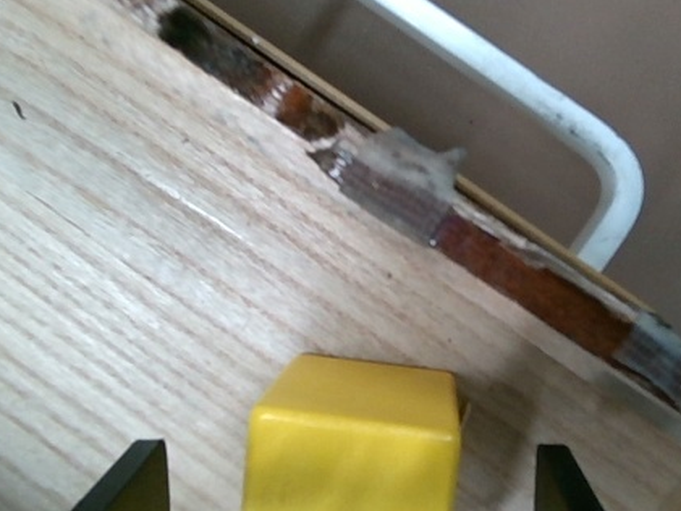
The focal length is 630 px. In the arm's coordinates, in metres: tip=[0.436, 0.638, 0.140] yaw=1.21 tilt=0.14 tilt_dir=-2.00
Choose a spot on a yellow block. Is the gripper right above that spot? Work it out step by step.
Yellow block: pixel (353, 440)
Going straight down, the gripper lands at: (357, 459)
Gap right in the image ≈ 0.003 m
Gap up in the image ≈ 0.014 m
Image right, in the arm's axes = (cos(yaw), sin(yaw)) = (cos(1.21), sin(1.21)) = (0.353, 0.936)
Image up, in the arm's axes = (-sin(yaw), cos(yaw)) = (-0.936, 0.353)
Move = gap right × image right + gap up × image up = 0.003 × (0.353, 0.936) + 0.014 × (-0.936, 0.353) = (-0.012, 0.008) m
New position = tip + move = (0.436, 0.638) + (-0.012, 0.008) = (0.424, 0.646) m
Length of the move = √((-0.012)² + 0.008²) = 0.014 m
Lined up (within 0.02 m)? 0.014 < 0.02, so yes
